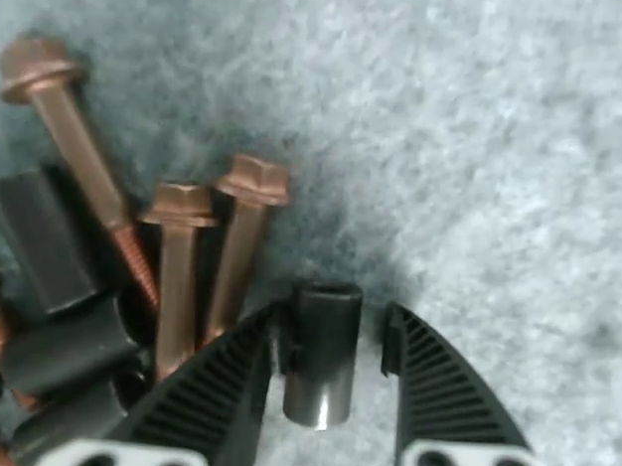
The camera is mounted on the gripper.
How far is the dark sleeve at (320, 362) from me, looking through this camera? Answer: ~4.2 in
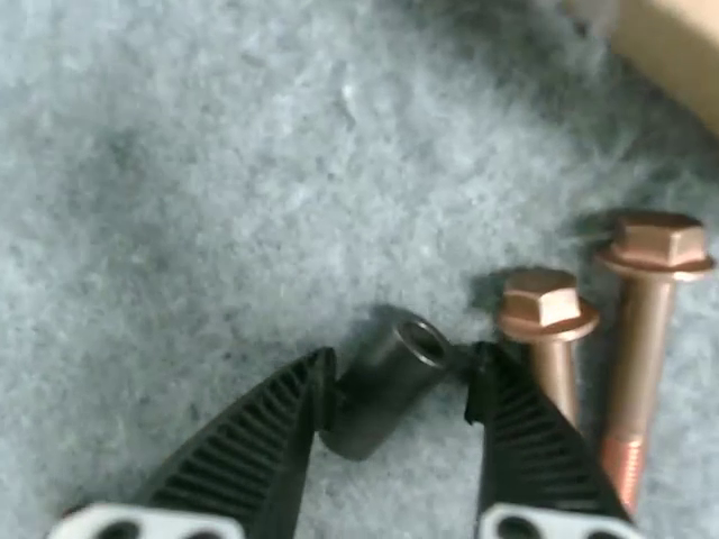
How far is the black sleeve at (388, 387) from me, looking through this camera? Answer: ~4.4 in
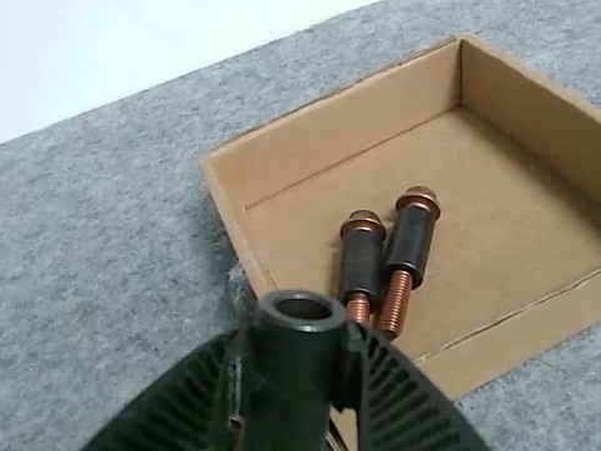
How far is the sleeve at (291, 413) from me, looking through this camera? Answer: ~4.7 in
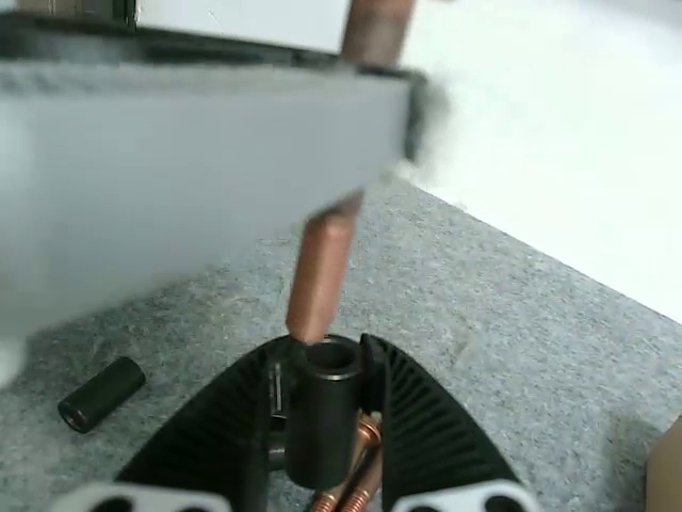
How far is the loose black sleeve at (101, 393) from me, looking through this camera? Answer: ~8.5 in
